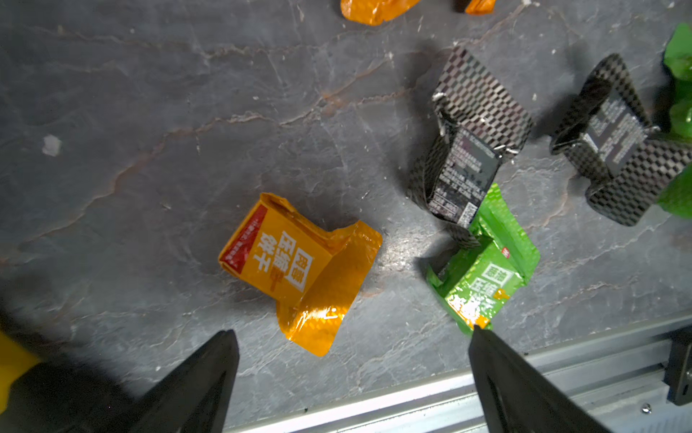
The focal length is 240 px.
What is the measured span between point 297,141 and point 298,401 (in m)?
0.144

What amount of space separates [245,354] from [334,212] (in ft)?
0.295

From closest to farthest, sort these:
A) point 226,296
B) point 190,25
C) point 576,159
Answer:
point 190,25, point 226,296, point 576,159

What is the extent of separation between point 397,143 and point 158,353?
16.3cm

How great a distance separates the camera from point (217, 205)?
4.67 inches

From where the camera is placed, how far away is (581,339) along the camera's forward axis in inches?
7.49

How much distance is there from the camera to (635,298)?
19.5 cm

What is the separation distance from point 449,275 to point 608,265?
14.4 centimetres

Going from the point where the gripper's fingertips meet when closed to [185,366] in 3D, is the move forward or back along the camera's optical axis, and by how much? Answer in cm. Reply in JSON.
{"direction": "back", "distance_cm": 2.1}

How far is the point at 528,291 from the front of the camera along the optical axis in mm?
169

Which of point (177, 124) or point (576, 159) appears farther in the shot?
point (576, 159)

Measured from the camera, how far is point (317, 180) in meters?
0.126

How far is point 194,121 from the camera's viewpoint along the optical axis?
0.110 meters

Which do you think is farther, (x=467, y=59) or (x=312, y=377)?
(x=312, y=377)

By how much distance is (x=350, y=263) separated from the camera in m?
0.129

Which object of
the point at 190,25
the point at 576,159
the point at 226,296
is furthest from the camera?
the point at 576,159

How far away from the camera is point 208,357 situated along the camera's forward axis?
80 millimetres

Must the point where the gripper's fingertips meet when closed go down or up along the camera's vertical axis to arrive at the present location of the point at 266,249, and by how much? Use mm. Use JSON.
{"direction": "up", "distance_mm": 34}

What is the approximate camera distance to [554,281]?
173mm

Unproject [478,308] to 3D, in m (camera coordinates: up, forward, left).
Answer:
(-0.052, 0.135, -0.072)

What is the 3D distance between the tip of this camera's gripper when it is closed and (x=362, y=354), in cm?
6.5

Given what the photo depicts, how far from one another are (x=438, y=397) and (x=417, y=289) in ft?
0.272

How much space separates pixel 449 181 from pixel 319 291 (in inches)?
3.28

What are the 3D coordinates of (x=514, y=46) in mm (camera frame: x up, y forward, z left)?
(86, 136, -93)

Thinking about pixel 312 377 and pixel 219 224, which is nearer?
pixel 219 224

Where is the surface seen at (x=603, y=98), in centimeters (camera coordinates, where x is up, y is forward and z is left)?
(5.7, 13.2, -14.0)

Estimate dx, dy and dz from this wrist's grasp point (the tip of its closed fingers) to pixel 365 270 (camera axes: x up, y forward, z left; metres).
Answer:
(0.019, 0.040, -0.009)
